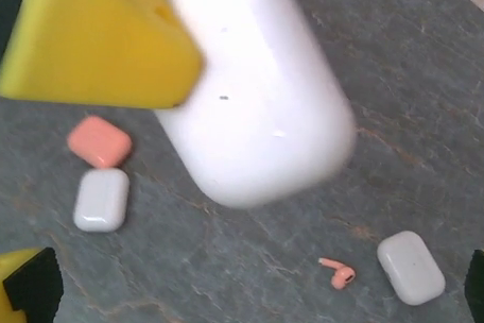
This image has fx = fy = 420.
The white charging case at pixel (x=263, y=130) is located 31 millimetres from the end effector's fingertips.
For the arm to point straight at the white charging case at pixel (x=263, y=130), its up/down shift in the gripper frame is 28 millimetres up.
